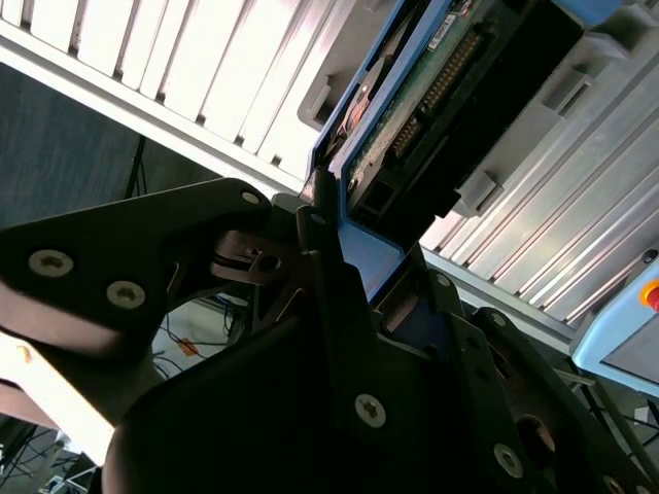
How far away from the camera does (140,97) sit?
0.37 meters

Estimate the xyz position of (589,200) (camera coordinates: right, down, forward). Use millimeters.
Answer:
(265, -45, 410)

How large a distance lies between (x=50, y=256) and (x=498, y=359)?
0.358ft

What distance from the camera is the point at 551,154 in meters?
0.39

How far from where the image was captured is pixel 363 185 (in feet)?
0.42

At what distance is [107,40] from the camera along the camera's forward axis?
34.7 cm

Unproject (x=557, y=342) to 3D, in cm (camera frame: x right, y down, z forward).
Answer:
(29.0, 12.4, 51.0)

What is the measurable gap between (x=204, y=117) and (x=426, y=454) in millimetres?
375

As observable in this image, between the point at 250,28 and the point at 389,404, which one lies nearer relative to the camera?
the point at 389,404

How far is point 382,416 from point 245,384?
0.02m

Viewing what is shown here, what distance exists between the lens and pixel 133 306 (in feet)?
0.22

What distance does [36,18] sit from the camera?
13.35 inches

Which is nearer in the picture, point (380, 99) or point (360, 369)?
point (360, 369)

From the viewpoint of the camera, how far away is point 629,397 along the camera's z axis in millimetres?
1772

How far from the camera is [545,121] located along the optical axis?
1.199ft

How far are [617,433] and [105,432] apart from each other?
194.0 centimetres

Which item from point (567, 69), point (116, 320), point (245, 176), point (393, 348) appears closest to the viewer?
point (116, 320)

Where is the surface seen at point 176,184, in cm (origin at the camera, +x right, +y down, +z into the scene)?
(-48.9, -19.3, 131.1)

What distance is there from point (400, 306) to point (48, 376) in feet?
0.30

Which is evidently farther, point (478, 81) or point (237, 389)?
point (478, 81)

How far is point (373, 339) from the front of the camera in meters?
0.08

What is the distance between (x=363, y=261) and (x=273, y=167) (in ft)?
0.95

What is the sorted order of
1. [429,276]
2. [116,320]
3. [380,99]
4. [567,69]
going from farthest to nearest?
1. [567,69]
2. [380,99]
3. [429,276]
4. [116,320]
